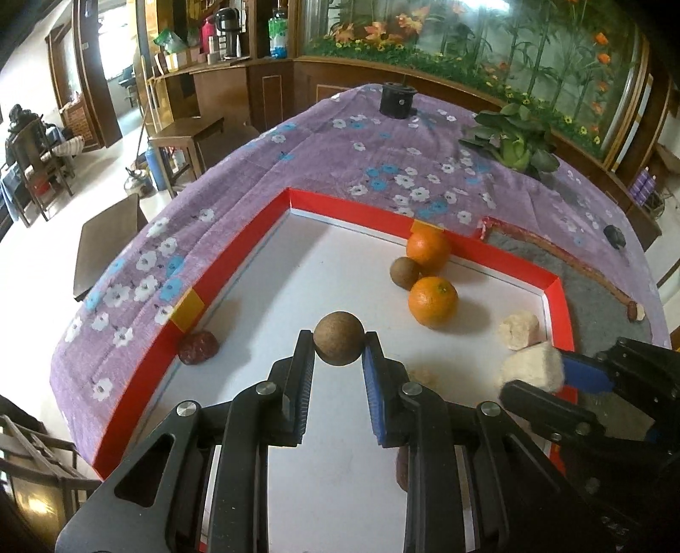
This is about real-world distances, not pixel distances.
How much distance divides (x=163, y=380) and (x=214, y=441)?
0.095m

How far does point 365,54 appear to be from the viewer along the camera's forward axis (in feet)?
3.042

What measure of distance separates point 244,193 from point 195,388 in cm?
19.8

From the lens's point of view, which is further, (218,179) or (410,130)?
(410,130)

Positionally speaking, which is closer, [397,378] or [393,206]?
[397,378]

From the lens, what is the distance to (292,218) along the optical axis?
0.747 ft

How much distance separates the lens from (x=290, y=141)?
0.316 metres

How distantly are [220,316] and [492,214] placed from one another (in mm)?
297

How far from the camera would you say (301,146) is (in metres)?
0.314

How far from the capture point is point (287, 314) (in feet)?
0.556

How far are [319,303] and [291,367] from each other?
0.087 meters

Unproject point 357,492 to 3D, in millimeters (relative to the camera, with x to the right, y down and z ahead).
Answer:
(11, 112, 102)

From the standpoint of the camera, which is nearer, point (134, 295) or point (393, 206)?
point (134, 295)

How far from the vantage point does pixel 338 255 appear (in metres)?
0.205

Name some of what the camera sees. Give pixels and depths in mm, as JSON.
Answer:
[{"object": "dark red date", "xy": [197, 347], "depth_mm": 135}, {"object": "black cup", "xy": [397, 100], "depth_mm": 388}, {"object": "red-rimmed tray", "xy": [238, 262], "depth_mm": 184}, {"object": "pale chunk", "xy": [533, 368], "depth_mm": 91}, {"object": "purple flowered cloth", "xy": [382, 158], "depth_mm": 313}, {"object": "round brown fruit", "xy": [338, 343], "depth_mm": 105}]

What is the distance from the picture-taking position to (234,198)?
24.8cm

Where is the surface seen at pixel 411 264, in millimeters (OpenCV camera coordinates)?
(51, -9, 175)

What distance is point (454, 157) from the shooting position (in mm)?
338
